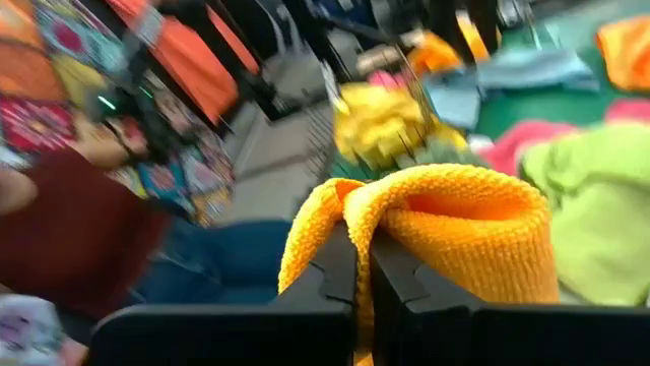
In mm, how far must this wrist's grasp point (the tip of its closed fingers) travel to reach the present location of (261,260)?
741

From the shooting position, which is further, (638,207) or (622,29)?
(622,29)

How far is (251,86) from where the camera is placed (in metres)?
0.951

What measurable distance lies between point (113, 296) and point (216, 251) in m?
0.255

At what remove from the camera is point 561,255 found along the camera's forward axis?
291mm

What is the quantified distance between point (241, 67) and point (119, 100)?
0.388m

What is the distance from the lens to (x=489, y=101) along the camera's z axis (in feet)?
1.996

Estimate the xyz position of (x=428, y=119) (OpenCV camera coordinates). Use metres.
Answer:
(0.175, -0.108, 0.555)

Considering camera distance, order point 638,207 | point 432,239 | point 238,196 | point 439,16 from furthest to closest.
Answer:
point 238,196 → point 439,16 → point 638,207 → point 432,239

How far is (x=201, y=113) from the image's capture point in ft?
11.224

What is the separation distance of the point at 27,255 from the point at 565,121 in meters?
1.045

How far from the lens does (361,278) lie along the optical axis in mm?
85

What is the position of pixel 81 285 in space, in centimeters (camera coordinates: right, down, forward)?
(-55.2, 23.2, 74.0)

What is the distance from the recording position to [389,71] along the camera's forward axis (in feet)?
2.714

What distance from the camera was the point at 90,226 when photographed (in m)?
0.767

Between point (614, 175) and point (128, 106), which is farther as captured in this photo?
point (128, 106)

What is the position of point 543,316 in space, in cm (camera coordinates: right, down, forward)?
(2.3, 1.4, 3.4)

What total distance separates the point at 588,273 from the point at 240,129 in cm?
373.8

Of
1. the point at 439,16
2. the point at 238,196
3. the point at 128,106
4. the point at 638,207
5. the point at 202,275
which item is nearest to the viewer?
the point at 638,207

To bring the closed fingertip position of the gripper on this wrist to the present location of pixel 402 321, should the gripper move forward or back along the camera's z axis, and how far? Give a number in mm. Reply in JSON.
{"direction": "back", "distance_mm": 47}

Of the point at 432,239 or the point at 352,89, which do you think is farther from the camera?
the point at 352,89

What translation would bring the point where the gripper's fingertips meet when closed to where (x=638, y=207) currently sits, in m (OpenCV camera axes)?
(0.244, 0.002, 0.155)

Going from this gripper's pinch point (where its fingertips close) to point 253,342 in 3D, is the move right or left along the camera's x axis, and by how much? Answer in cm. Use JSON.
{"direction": "left", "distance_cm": 1.8}

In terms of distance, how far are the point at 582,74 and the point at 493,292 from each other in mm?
586

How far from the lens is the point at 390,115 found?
55.9cm

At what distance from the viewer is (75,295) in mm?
743

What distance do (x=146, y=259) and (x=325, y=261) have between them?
0.859 meters
